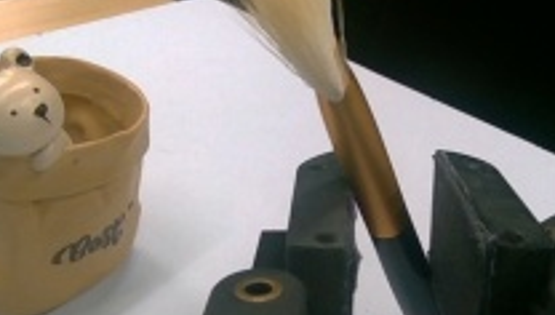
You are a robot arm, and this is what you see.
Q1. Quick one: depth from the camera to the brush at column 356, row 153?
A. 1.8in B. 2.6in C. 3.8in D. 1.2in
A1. C

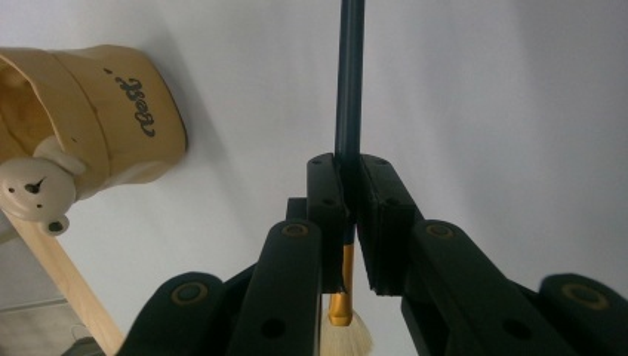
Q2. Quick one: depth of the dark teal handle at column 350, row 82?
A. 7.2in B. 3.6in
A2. B

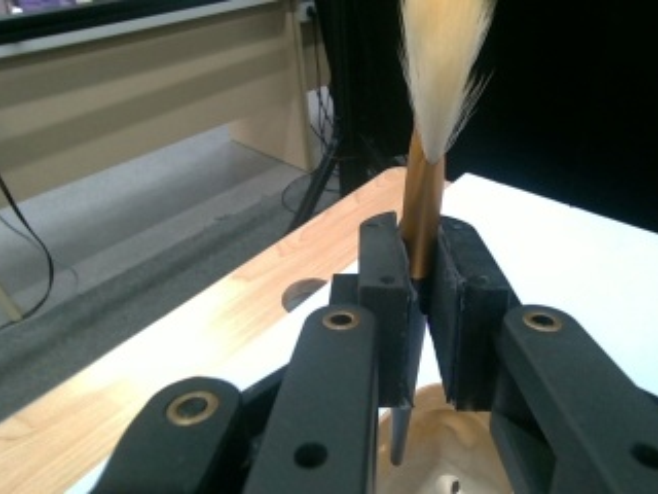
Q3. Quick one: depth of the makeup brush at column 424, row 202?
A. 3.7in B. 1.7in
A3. A

